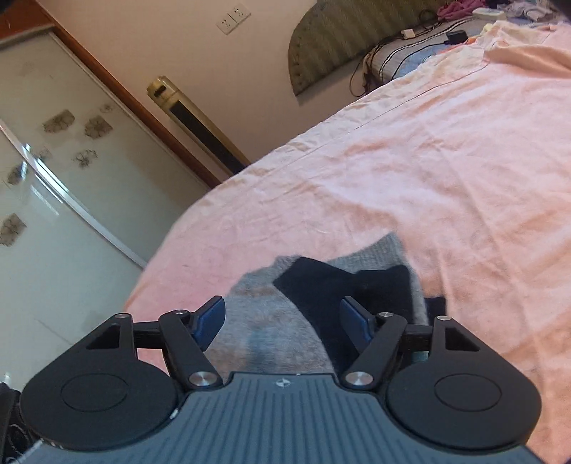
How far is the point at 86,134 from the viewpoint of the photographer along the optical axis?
1.002 m

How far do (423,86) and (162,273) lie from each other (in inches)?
27.18

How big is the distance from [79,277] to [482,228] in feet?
3.603

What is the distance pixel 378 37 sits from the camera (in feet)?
3.020

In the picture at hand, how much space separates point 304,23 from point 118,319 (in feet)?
4.429

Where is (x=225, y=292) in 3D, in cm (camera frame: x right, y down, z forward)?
(-8.0, 7.4, 36.4)

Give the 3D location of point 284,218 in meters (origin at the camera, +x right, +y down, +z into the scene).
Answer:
(0.004, -0.030, 0.386)

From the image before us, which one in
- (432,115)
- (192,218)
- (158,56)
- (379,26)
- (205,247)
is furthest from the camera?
(158,56)

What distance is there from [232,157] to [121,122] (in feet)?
2.387

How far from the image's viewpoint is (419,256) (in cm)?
19.1

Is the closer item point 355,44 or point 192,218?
point 192,218

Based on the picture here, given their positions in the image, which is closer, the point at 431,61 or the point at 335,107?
the point at 431,61

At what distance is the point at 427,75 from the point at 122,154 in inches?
54.19

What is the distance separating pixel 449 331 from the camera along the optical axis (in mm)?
71

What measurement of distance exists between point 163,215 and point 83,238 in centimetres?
48.7

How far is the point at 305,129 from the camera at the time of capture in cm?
133.2

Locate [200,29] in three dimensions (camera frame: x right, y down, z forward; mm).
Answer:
(-421, -1071, 996)

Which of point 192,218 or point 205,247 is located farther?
point 192,218

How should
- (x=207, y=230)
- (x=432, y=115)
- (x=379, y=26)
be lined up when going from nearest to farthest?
(x=432, y=115) < (x=207, y=230) < (x=379, y=26)

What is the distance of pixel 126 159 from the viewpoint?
1188 mm

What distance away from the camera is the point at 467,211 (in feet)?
0.583

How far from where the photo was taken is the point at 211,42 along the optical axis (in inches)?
41.25

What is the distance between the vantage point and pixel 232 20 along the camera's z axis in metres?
0.960
